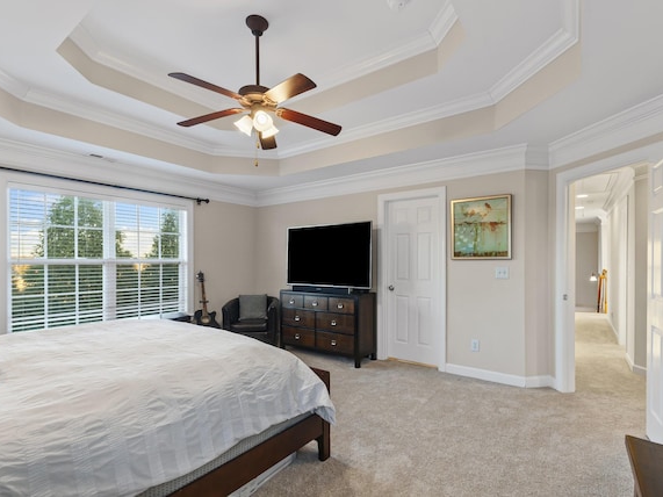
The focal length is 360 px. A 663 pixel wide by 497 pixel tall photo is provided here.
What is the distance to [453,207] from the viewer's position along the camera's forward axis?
3.89m

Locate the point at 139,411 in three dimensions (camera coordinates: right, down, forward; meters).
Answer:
(-0.77, 0.66, 1.48)

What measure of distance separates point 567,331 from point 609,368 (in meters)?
1.32

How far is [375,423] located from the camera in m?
2.77

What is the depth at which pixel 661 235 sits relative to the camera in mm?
2252

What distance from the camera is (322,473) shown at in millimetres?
2132

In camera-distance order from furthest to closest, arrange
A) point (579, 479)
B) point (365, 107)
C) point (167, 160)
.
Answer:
point (167, 160)
point (365, 107)
point (579, 479)

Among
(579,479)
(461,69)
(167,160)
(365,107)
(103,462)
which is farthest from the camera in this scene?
(167,160)

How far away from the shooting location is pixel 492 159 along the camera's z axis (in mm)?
3640

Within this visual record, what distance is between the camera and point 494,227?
12.0 feet

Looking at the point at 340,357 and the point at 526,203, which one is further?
the point at 340,357

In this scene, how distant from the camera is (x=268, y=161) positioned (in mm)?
4664

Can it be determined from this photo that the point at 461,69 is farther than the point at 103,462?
Yes

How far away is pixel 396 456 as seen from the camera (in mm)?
2295

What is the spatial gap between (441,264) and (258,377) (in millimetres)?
2666

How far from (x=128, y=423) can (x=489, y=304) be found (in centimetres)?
333

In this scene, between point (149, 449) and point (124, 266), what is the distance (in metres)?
3.32

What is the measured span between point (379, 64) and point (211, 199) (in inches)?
124

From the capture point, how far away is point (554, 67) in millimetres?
2342

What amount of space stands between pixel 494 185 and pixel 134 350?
3.45 metres

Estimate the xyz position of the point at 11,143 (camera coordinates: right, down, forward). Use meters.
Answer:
(-2.86, -0.94, 3.33)

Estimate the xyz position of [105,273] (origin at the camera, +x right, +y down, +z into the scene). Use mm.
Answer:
(-2470, 272, 4036)

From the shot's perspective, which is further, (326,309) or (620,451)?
(326,309)
